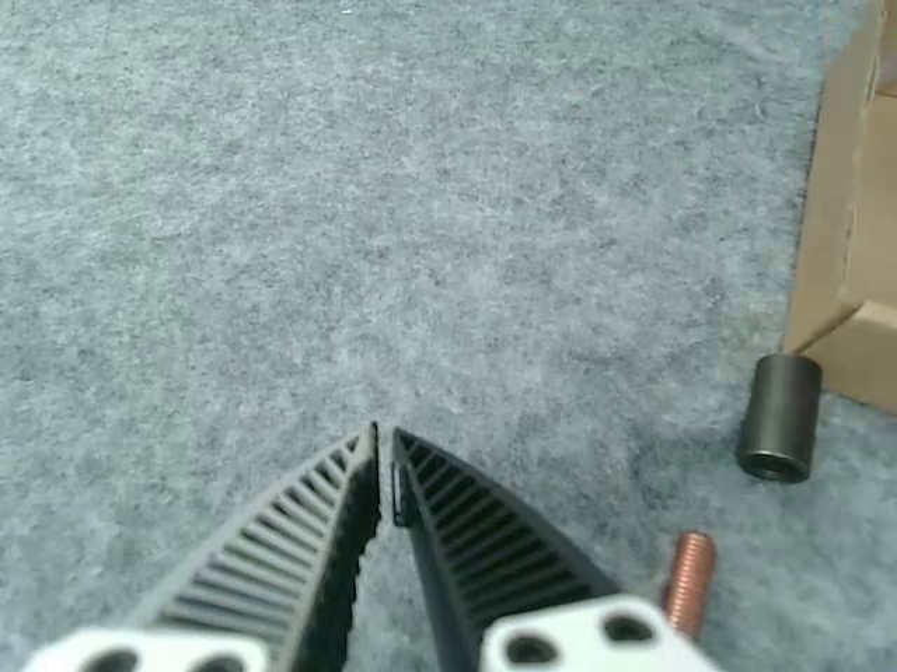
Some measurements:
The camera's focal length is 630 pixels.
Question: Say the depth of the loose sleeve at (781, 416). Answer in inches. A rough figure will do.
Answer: Estimated at 7 in.

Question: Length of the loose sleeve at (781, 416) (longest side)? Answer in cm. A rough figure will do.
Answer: I'd put the loose sleeve at (781, 416) at 4 cm.

